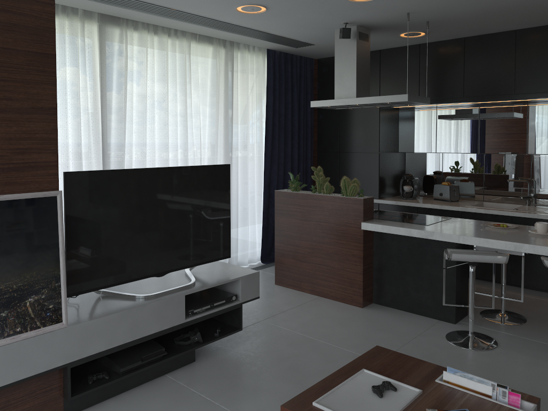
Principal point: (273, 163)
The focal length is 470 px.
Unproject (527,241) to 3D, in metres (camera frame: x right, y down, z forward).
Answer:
(1.78, 0.54, 3.31)

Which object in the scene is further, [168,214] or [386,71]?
[386,71]

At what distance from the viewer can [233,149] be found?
5.36m

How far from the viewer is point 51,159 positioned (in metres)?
2.39

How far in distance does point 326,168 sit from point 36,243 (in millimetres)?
4312

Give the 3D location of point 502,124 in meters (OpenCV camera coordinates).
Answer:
(2.51, -0.43, 5.18)

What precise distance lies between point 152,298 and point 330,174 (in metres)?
3.68

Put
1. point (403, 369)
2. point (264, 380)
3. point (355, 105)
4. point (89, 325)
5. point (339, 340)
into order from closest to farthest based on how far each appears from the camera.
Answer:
point (403, 369) < point (89, 325) < point (264, 380) < point (339, 340) < point (355, 105)

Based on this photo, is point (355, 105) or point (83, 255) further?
point (355, 105)

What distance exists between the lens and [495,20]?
4288mm

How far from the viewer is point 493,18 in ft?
13.8

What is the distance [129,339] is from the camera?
2.69m

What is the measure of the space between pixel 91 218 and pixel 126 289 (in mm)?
608

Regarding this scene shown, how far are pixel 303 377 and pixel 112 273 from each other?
4.37ft

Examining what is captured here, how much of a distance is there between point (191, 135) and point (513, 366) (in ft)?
11.2

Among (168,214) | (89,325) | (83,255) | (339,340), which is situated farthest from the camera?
(339,340)

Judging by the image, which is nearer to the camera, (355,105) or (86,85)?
(86,85)

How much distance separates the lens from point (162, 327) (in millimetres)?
2858

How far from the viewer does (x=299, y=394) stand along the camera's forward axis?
82.0 inches

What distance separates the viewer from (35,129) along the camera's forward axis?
91.8 inches

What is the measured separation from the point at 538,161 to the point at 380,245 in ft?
7.47

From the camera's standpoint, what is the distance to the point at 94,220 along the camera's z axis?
2.73 meters

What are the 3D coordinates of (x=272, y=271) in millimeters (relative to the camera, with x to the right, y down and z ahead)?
(-21, 1214, 5328)
